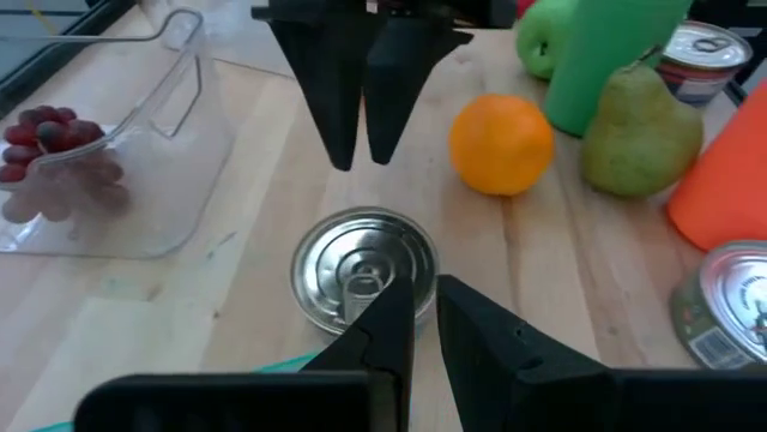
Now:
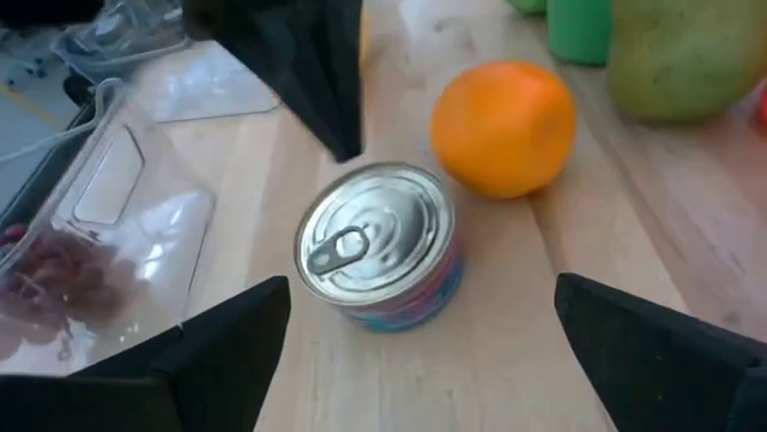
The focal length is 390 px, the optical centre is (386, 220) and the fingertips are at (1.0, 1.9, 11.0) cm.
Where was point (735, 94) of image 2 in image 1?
[655, 188]
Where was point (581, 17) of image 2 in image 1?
[575, 97]
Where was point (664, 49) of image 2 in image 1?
[623, 143]
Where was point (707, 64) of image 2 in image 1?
[646, 163]
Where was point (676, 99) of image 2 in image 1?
[619, 179]
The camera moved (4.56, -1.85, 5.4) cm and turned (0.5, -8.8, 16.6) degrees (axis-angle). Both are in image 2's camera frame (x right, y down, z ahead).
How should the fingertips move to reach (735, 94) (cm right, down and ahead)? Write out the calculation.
Match in image 1: (655, 188)
Lens distortion: small
With the camera's turn undone = (655, 188) rotated by (-0.5, 8.8, -16.6) degrees = (730, 93)
Parallax in x = 730 - 735 = -5 px, too small to triangulate
Depth ≈ 18.7 cm
Right of the camera ≈ 17.0 cm
Down from the camera ≈ -6.1 cm
Offset = (right, down, depth) - fingertips = (17.0, -6.1, 18.7) - (1.0, 1.9, 11.0) = (16.0, -8.0, 7.7) cm
Between the fingers? no
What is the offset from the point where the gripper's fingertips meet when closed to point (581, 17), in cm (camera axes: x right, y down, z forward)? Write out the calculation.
Match in image 1: (575, 97)
Lens distortion: small
With the camera's turn undone = (575, 97) rotated by (-0.5, 8.8, -16.6) degrees = (606, 29)
Parallax in x = 606 - 581 = 25 px
Pixels from centre = 606 - 386 = 220 px
Depth = (focal length · move right - pixels from centre · move ahead) / parallax = (390 · 4.56 - 220 · 5.4) / 25 = (1778.4 - 1188) / 25 = 590.4 / 25 = 23.6 cm
Right of the camera ≈ 12.0 cm
Down from the camera ≈ -12.4 cm
Offset = (right, down, depth) - fingertips = (12.0, -12.4, 23.6) - (1.0, 1.9, 11.0) = (11.0, -14.3, 12.6) cm
Between the fingers? no
